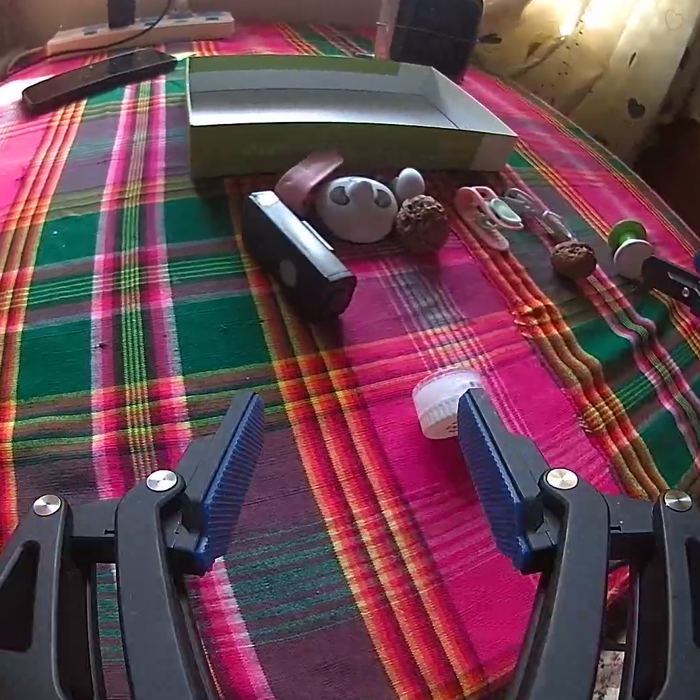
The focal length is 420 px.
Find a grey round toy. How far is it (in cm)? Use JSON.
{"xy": [358, 209], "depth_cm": 21.6}
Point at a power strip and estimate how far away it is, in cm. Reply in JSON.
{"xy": [140, 31], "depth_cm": 39.0}
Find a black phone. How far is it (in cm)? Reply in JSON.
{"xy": [98, 79], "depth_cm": 29.2}
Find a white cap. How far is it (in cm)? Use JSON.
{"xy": [440, 401], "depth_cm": 14.2}
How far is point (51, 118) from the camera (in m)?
0.257
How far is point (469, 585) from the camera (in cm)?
11.5
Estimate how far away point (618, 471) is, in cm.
15.3
